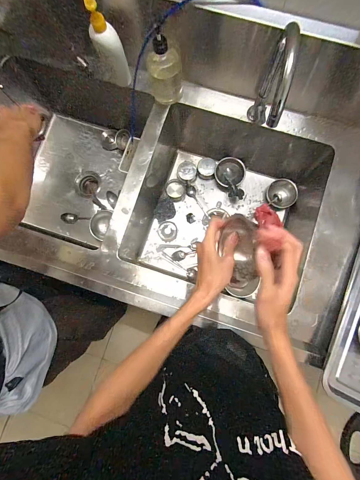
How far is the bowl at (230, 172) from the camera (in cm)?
94.6
